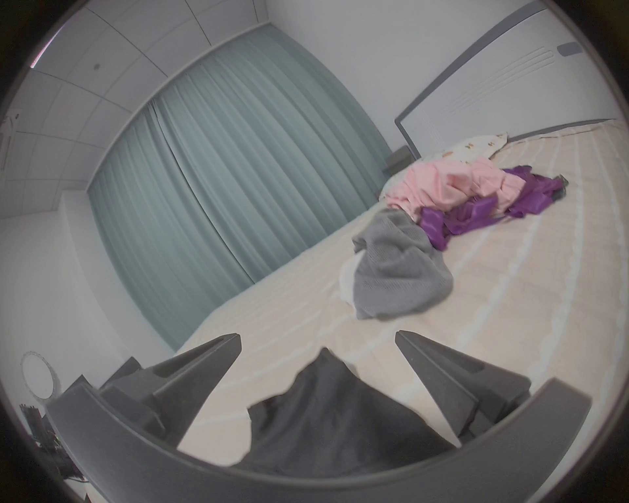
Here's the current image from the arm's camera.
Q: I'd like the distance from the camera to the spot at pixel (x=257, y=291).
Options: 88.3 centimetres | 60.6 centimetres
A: 88.3 centimetres
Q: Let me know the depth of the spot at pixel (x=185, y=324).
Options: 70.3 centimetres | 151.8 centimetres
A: 151.8 centimetres
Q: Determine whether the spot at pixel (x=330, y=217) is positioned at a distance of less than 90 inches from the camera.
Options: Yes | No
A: Yes
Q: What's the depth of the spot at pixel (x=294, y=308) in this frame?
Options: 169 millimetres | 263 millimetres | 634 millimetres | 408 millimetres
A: 408 millimetres
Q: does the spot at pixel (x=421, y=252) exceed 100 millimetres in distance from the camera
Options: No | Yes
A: Yes
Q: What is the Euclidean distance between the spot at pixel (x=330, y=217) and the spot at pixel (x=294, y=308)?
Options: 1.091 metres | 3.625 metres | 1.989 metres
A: 1.091 metres
